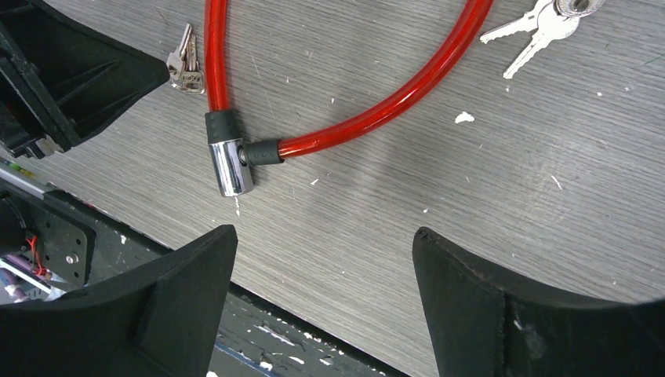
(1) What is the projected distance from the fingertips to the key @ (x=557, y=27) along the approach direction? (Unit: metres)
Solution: Estimated 0.096 m.
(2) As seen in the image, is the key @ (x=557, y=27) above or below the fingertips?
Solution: In the image, the key @ (x=557, y=27) is above the fingertips.
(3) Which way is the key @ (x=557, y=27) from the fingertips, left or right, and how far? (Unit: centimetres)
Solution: About 12.3 cm right, I think.
